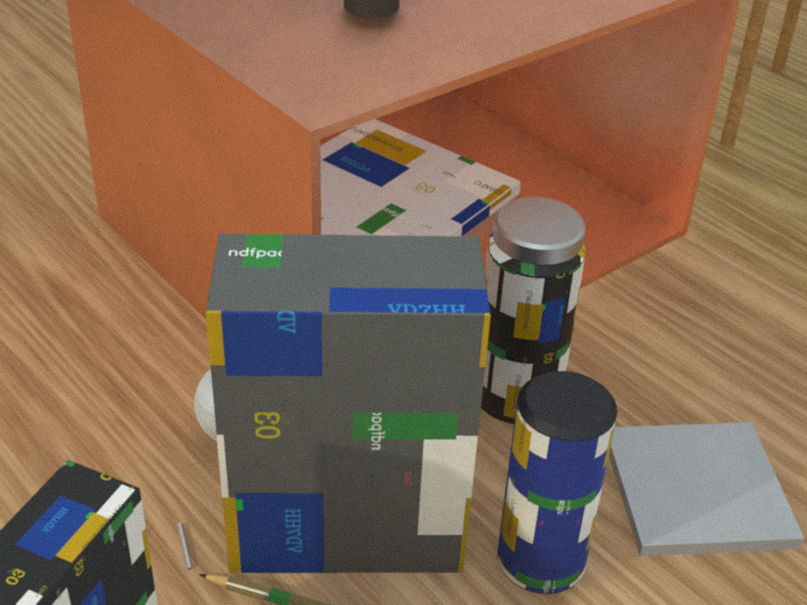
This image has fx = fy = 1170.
> Which is the far one, the tile at (701, 490) or the box at (347, 399)?
I'd go with the tile.
> How far does the camera sit from the can at (555, 480) in cm?
Its depth is about 62.0 centimeters.
> From where this photo was taken, how far away is pixel (497, 488) in cm?
The camera is 74.9 centimeters from pixel (497, 488).
> Identify the one closer to the camera: pixel (198, 204) or pixel (720, 109).
Pixel (198, 204) is closest.
> Tell me the distance from the viewpoint to pixel (600, 254). Use cm.
Somewhere near 94.2 centimeters.
